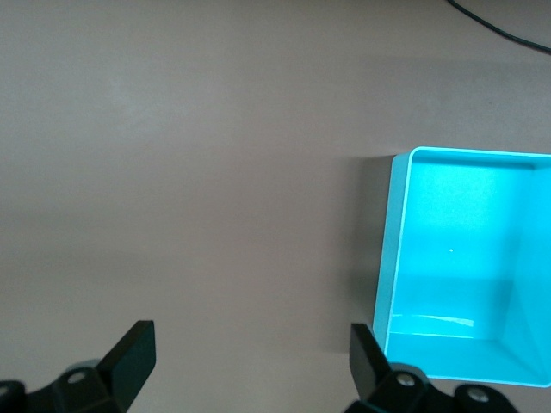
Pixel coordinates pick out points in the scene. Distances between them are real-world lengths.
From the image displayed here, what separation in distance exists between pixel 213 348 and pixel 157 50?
49.6 centimetres

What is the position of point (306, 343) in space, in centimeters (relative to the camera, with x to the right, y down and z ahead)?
(5.0, 23.4, 57.2)

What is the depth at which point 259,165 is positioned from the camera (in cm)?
52.4

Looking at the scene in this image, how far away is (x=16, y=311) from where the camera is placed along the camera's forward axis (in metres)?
0.580

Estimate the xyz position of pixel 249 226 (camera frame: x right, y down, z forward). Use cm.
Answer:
(-4.6, 3.1, 54.1)

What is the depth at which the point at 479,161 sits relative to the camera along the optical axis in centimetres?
51.1

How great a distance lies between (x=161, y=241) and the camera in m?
0.550

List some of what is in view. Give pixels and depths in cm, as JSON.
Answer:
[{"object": "bin", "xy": [393, 250], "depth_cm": 45.7}]

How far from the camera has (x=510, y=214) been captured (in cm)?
52.2

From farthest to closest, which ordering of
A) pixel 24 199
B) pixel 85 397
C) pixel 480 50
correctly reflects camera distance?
pixel 24 199
pixel 480 50
pixel 85 397

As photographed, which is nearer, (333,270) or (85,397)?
(85,397)

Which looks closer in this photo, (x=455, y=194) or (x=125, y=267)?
(x=455, y=194)

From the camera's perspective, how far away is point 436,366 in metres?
0.493

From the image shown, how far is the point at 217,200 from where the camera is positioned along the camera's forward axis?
53.6 cm

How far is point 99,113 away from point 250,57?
0.252m

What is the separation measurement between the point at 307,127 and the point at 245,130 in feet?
0.314

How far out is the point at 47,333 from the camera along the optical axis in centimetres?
58.4

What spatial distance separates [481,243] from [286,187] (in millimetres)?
327
